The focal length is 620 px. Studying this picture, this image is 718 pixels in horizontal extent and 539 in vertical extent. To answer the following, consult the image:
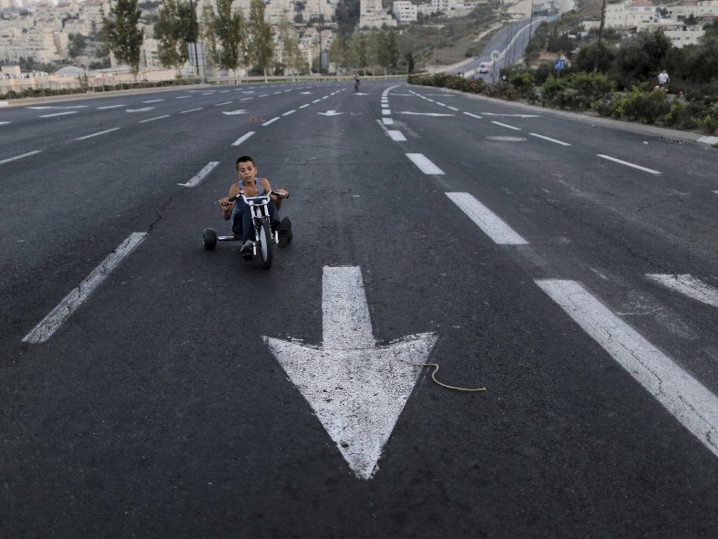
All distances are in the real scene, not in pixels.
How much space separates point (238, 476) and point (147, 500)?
38cm

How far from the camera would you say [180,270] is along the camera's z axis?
5.32 meters

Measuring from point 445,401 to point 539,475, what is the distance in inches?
26.9

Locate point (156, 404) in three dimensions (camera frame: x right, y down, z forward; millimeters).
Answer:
(-1045, 695, 3198)

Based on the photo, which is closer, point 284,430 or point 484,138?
point 284,430

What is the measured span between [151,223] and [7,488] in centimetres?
456

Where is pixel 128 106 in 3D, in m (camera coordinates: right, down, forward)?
(-9.81, -6.93, 26.35)

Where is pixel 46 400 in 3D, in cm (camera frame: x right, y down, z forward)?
(-162, 68, 321)

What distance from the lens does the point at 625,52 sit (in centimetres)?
4891

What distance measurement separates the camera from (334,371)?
3.58 meters

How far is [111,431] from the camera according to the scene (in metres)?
2.95

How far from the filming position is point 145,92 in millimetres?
43566

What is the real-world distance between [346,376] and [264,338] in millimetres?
719

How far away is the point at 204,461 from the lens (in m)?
2.75

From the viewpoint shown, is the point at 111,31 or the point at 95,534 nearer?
the point at 95,534

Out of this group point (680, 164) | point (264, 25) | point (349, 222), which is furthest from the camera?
point (264, 25)

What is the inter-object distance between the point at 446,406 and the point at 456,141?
12.0 metres

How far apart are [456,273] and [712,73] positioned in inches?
1846

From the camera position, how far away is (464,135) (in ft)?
52.2

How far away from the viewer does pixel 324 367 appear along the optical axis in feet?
11.9

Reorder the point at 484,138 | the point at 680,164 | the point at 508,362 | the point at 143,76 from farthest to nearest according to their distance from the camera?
the point at 143,76 → the point at 484,138 → the point at 680,164 → the point at 508,362

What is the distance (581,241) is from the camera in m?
6.36

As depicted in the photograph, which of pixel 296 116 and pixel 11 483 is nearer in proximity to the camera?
pixel 11 483
